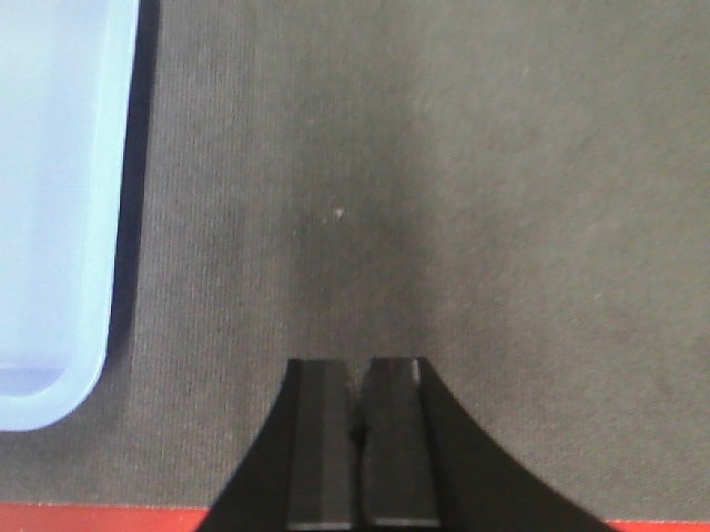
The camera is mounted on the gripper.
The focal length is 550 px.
From where the picture was taken, pixel (183, 371) is about 10in away.
From where the picture was taken, pixel (619, 205) is about 11in away.
From where the picture was taken, pixel (616, 114) is about 11in away.
From where the picture was taken, pixel (465, 286) is about 11in away.
From where the picture was taken, pixel (379, 427) is about 4in away.
From where the picture was taken, pixel (519, 377) is about 10in away.
Pixel (418, 381) sits 4in from the camera.
